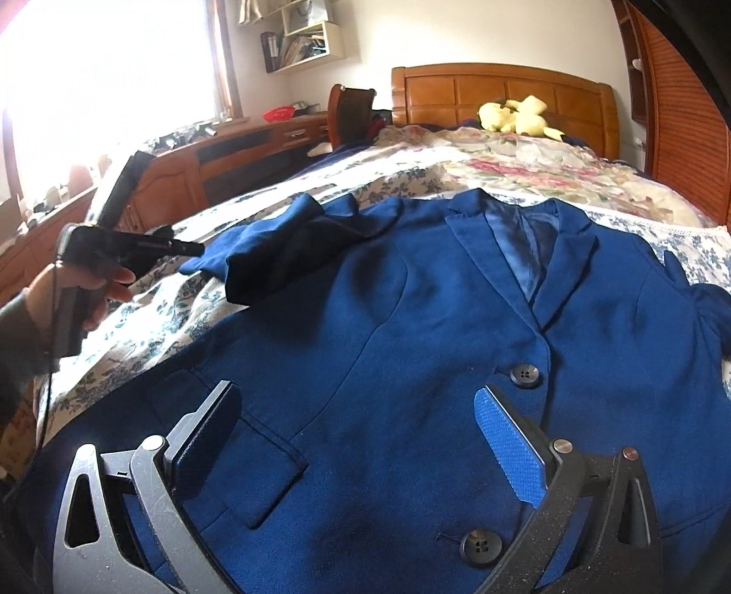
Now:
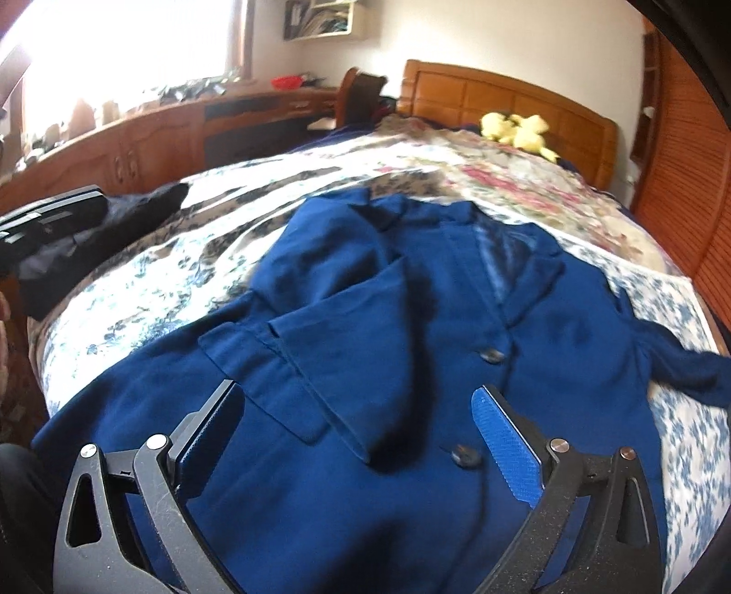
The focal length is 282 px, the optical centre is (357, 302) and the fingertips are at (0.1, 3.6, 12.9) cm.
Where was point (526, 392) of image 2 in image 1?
[577, 418]
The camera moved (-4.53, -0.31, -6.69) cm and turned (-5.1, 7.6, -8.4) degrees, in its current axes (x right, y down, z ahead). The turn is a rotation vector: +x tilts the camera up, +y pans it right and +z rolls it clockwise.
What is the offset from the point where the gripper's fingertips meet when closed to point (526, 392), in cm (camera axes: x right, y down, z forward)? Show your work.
Same point in image 1: (577, 418)
Lens distortion: too large to triangulate
Depth ~ 19.8 cm
Right of the camera ~ 14.2 cm
Down from the camera ~ 7.6 cm
Offset = (right, down, depth) - fingertips = (14.2, 7.6, 19.8) - (0.1, 3.6, 12.9) = (14.1, 4.0, 6.9) cm
Between the fingers? no
